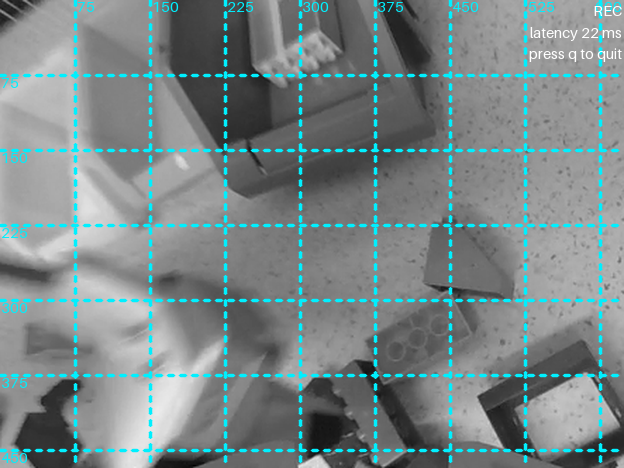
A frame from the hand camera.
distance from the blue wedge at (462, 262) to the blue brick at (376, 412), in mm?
102

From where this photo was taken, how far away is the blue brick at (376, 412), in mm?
320

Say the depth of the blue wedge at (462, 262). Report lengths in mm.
315

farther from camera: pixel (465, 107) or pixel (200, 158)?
pixel (200, 158)

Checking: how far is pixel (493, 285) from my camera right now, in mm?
302

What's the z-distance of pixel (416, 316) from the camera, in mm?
336

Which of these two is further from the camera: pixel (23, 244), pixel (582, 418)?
pixel (23, 244)

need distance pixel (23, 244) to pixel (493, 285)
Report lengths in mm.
424

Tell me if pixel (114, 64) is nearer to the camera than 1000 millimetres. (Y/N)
Y

